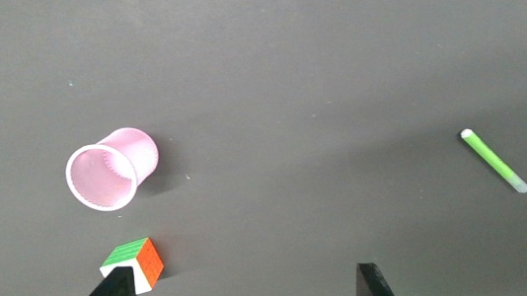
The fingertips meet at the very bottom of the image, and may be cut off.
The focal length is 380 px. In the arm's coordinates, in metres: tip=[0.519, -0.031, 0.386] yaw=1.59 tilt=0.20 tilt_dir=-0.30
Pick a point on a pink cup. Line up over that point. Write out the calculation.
Pink cup: at (107, 170)
Where the gripper would land: (281, 114)
Error right in the image ≈ -0.244 m
Error up in the image ≈ -0.070 m
Image right, in the arm's axes = (cos(yaw), sin(yaw)) = (cos(1.59), sin(1.59)) = (-0.019, 1.000)
Image up, in the arm's axes = (-sin(yaw), cos(yaw)) = (-1.000, -0.019)
Move = error right · image right + error up · image up = -0.244 · (-0.019, 1.000) + (-0.070) · (-1.000, -0.019) = (0.075, -0.243) m
New position = tip + move = (0.519, -0.031) + (0.075, -0.243) = (0.594, -0.274) m
Length of the move = √(0.075² + (-0.243)²) = 0.254 m
Lined up before the move (within 0.02 m)? 0.254 ≥ 0.02, so no
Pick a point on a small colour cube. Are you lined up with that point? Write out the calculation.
Small colour cube: at (137, 255)
Where the gripper would land: (281, 114)
Error right in the image ≈ -0.210 m
Error up in the image ≈ -0.197 m
Image right, in the arm's axes = (cos(yaw), sin(yaw)) = (cos(1.59), sin(1.59)) = (-0.019, 1.000)
Image up, in the arm's axes = (-sin(yaw), cos(yaw)) = (-1.000, -0.019)
Move = error right · image right + error up · image up = -0.210 · (-0.019, 1.000) + (-0.197) · (-1.000, -0.019) = (0.201, -0.206) m
New position = tip + move = (0.519, -0.031) + (0.201, -0.206) = (0.720, -0.237) m
Length of the move = √(0.201² + (-0.206)²) = 0.288 m
Lined up (within 0.02 m)? 0.288 ≥ 0.02, so no
